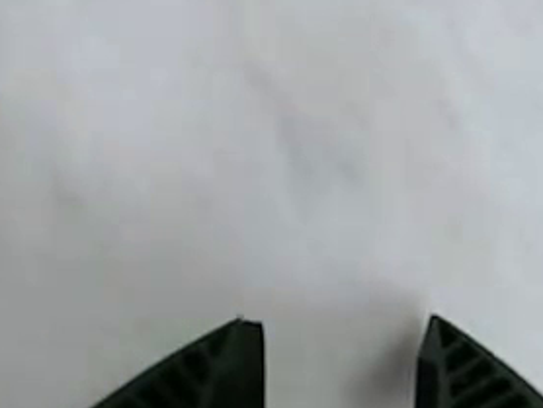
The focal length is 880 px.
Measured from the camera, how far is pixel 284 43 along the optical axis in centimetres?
12.7

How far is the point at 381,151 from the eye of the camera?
12.6cm

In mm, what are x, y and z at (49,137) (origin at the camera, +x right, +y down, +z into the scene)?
(-33, -10, 133)

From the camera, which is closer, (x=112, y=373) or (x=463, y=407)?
(x=463, y=407)

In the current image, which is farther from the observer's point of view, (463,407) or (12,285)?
(12,285)

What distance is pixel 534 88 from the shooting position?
0.400ft

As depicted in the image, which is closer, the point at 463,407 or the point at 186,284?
the point at 463,407

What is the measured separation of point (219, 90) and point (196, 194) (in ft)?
0.051

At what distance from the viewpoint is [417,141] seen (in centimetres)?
12.5

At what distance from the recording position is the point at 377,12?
0.408ft

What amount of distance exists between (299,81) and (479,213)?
32 mm

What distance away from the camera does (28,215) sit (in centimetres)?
13.5

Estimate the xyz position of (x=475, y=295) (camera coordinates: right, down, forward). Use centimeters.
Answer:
(2.9, 1.3, 12.6)

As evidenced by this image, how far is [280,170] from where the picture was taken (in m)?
0.128

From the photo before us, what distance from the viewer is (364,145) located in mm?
126

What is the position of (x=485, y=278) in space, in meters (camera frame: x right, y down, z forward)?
(0.031, 0.011, 0.125)

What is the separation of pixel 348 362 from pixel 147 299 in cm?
3.2

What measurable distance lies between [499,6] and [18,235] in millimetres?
78

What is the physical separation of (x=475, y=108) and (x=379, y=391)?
43 mm

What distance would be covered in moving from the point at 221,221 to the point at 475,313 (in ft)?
0.129

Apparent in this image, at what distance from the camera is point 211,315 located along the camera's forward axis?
132 millimetres
